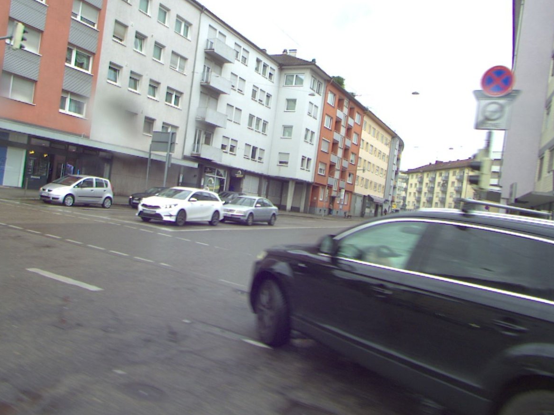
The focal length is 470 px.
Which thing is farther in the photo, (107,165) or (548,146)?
(107,165)

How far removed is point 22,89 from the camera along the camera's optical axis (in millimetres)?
24411

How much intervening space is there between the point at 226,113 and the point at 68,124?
19166mm

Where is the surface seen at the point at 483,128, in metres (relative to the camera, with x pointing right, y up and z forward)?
(4.01, 1.49, 9.73)

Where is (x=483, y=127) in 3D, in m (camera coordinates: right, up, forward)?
(4.01, 1.53, 9.73)

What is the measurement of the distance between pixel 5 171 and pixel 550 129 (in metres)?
29.6

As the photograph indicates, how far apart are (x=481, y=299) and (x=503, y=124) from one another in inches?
284

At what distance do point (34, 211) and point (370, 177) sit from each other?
69.0m

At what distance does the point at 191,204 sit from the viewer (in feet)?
59.0

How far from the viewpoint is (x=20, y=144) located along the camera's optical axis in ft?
81.0

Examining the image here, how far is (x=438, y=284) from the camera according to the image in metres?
3.71

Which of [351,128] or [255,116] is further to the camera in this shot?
[351,128]

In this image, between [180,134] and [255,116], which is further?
[255,116]

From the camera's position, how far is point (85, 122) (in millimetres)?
28335

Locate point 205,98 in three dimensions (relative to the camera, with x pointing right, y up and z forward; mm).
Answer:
(-6449, 9389, 40890)

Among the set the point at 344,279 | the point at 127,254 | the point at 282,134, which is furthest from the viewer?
the point at 282,134

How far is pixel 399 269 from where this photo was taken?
4.06 meters

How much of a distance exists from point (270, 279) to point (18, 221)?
950 centimetres

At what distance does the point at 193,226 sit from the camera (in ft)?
60.4

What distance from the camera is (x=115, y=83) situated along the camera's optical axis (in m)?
31.0

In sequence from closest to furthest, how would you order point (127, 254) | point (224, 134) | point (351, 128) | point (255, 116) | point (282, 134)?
point (127, 254) < point (224, 134) < point (255, 116) < point (282, 134) < point (351, 128)

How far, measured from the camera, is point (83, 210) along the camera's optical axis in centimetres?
2000

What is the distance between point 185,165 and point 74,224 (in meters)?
23.6
